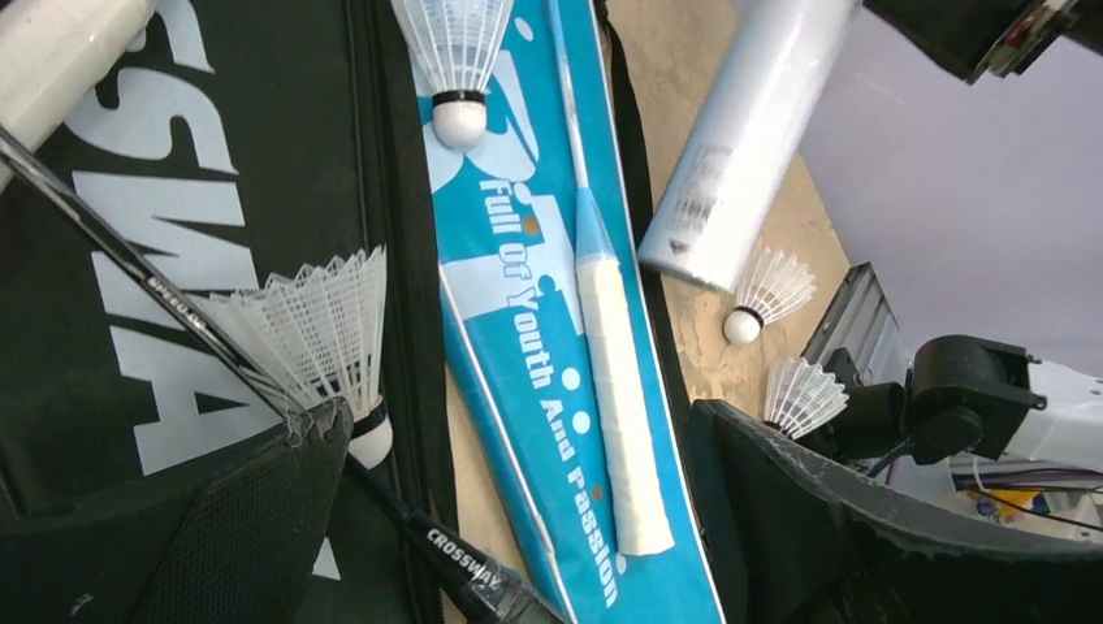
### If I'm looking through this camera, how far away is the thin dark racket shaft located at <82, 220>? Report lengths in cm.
15.4 centimeters

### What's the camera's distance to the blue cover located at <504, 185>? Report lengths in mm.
302 millimeters

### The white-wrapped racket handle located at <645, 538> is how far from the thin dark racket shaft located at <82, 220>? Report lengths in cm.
26.1 centimeters

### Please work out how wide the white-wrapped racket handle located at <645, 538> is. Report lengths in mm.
24 millimeters

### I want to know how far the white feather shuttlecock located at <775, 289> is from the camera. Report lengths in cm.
43.5 centimeters

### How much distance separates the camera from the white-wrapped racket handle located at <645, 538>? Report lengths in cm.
28.5 centimeters

